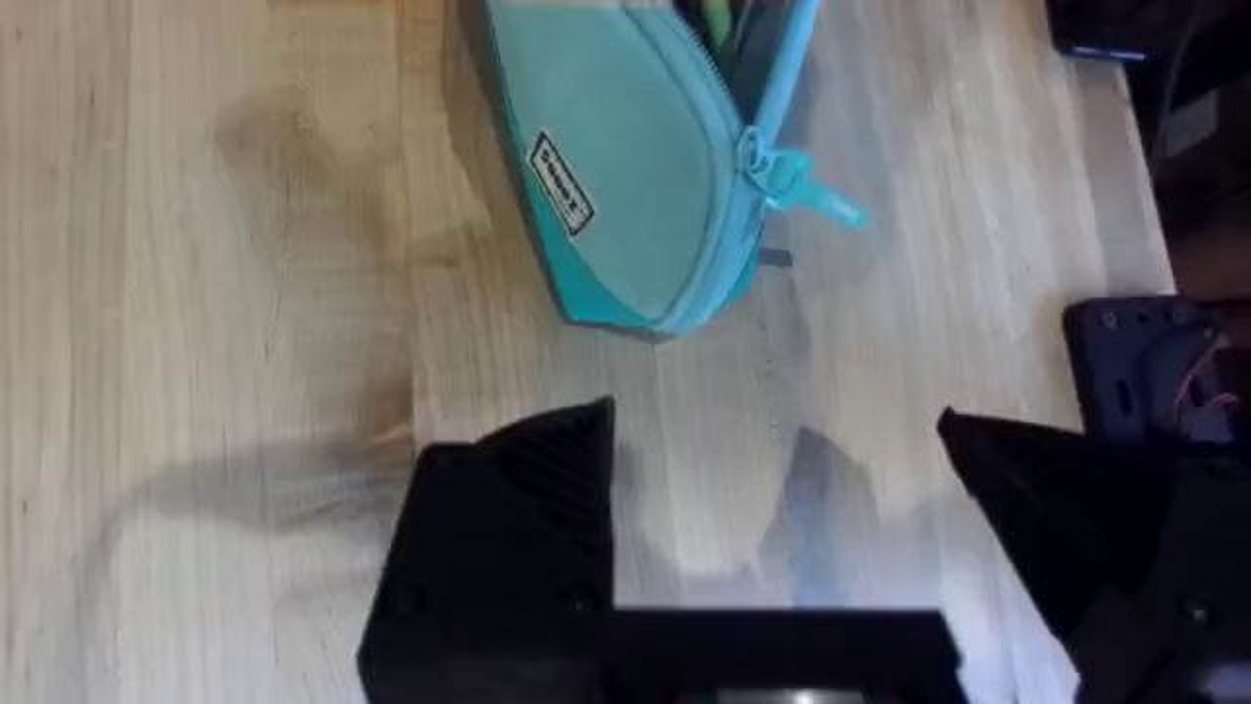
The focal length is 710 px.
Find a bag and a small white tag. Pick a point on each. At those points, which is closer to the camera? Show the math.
Bag: at (657, 176), depth ~ 21.1 cm
Small white tag: at (567, 196), depth ~ 23.8 cm
Depths: 21.1 < 23.8
Closer to the camera: bag
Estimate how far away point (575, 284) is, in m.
0.26
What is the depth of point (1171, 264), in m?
0.38
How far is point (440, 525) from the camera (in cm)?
13.3
